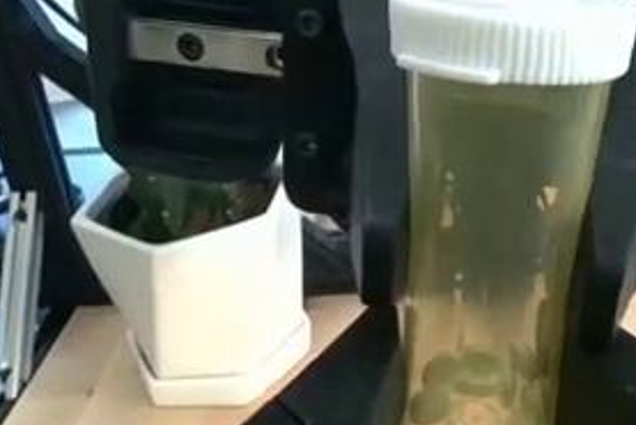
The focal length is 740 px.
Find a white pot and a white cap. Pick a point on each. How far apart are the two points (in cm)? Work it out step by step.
White pot: pixel (203, 288), depth ≈ 45.2 cm
White cap: pixel (490, 28), depth ≈ 7.8 cm
Difference in the image plane ≈ 15.1 cm
Depth difference = 45.2 − 7.8 = 37.4 cm
Distance = √(difference in the image plane² + depth difference²) = √(15.1² + 37.4²) = 40.3 cm
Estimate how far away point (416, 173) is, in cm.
9.2
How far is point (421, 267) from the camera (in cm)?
9.5
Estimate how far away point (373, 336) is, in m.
0.09
